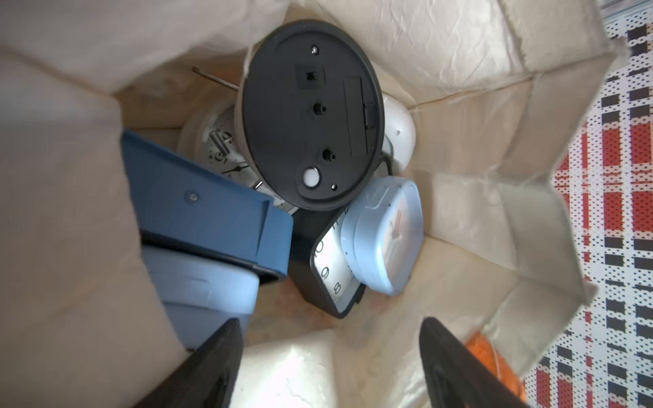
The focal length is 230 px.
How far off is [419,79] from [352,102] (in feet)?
0.232

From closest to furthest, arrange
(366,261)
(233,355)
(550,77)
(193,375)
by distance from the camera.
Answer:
(193,375)
(233,355)
(550,77)
(366,261)

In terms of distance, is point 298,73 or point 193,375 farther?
point 298,73

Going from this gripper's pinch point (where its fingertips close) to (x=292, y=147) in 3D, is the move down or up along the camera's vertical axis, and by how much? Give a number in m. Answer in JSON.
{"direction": "up", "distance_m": 0.083}

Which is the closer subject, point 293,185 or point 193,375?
point 193,375

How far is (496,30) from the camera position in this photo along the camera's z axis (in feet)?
0.432

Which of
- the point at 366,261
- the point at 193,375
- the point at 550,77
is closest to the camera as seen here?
the point at 193,375

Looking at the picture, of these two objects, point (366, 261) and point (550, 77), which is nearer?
point (550, 77)

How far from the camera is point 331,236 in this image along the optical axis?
0.193 meters

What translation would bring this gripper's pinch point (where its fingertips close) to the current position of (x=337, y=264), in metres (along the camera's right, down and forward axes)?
(0.007, 0.001, 0.106)

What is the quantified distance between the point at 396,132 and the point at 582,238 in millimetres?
535

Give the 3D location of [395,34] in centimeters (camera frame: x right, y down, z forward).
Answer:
(4.6, -10.9, 15.9)

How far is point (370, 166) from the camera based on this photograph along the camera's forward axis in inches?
7.32

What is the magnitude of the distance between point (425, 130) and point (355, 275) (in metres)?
0.156

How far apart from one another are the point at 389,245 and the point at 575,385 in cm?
61.0

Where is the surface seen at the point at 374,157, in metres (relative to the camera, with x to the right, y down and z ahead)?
(0.037, -0.034, 0.187)

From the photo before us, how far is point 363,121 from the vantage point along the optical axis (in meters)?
0.178

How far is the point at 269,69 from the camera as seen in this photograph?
134 mm

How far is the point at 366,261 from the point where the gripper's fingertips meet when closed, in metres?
0.103

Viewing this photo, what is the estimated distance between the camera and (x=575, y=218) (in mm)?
480

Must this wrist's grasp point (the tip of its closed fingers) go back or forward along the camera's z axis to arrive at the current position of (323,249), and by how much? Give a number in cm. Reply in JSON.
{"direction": "forward", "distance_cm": 9.2}

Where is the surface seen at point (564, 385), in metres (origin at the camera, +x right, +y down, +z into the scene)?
(0.490, 0.361, 0.476)

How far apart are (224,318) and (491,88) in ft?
0.743

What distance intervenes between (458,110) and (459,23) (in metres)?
0.077

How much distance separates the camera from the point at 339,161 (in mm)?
172

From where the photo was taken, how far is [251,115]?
0.132m

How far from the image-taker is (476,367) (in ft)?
0.221
